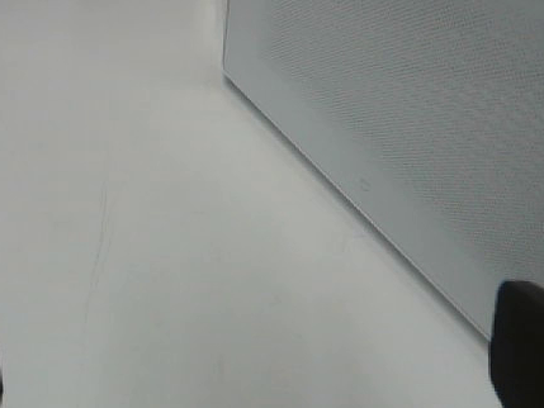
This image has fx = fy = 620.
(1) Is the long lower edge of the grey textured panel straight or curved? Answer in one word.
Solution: Straight
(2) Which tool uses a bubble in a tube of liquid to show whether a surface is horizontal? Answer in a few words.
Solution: A spirit level
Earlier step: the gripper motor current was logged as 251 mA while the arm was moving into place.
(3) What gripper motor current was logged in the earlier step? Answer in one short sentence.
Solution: The logged gripper motor current was 251 mA.
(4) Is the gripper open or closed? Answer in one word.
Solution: Open
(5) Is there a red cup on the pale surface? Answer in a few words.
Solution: No, there isn't.
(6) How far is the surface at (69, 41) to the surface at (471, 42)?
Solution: 37.4 cm
